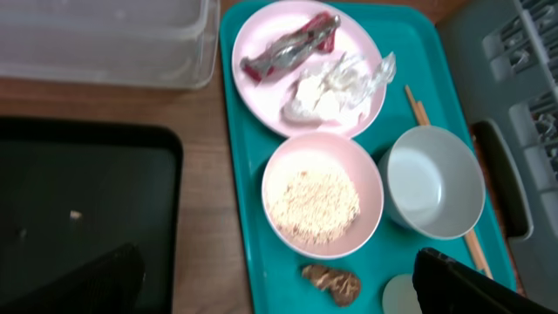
The axial distance from the jaws to the black tray at (96, 170) is 16.6 cm.
The left/right gap between the gripper fingers and the black tray at (96, 170) measures 17.6 cm left.
Laterally, the pale pink dish at (283, 16) lies away from the gripper tips by 0.5 cm right.
For the jaws to reach the brown food scrap at (332, 279), they need to travel 5.0 cm right, 14.6 cm down and 11.7 cm forward.
From the viewpoint of this photo, the pale pink dish at (283, 16) is 35.0 cm away.
